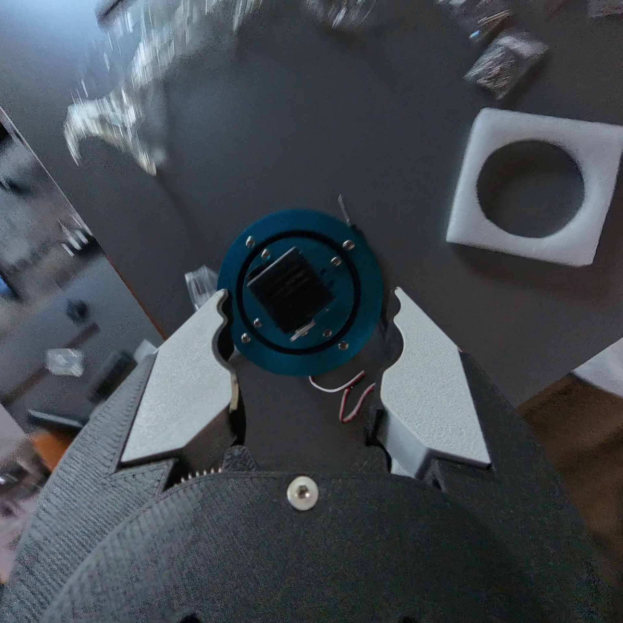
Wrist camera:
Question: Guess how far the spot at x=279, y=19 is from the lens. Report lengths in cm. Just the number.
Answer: 26.6

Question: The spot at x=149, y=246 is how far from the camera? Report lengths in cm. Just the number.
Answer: 28.2

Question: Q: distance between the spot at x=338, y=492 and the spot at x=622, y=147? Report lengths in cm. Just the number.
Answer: 34.8

